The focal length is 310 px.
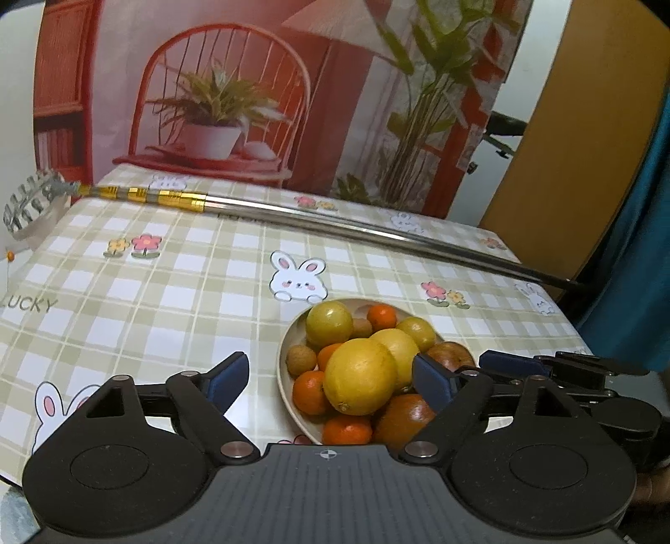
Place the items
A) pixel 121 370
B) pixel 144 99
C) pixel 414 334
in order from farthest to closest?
pixel 144 99 > pixel 414 334 > pixel 121 370

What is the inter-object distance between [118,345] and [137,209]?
260 mm

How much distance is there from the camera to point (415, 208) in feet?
2.94

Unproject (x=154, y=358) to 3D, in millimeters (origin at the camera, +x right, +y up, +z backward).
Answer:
(-161, -69, -250)

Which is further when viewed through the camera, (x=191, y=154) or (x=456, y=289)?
(x=191, y=154)

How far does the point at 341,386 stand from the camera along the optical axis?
0.677 feet

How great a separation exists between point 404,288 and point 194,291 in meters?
0.28

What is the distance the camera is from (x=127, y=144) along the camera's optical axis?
23.50 inches

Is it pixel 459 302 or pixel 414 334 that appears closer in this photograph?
pixel 414 334

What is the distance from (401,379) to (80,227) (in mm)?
459

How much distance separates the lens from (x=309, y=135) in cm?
71.1

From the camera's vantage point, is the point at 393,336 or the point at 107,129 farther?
the point at 107,129

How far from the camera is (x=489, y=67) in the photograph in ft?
2.07

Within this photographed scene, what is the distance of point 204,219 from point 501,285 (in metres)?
0.54

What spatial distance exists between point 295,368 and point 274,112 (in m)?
0.62

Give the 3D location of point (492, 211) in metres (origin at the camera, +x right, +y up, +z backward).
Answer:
(0.448, 0.196, -0.763)

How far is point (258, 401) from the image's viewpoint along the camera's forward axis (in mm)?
253

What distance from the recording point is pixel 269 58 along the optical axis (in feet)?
1.82

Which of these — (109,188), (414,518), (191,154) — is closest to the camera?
(414,518)

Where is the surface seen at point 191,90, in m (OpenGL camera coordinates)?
(-0.312, 0.438, -0.560)

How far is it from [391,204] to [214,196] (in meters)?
0.57

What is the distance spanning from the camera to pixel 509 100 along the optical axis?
3.365ft

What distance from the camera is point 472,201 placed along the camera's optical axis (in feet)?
3.88
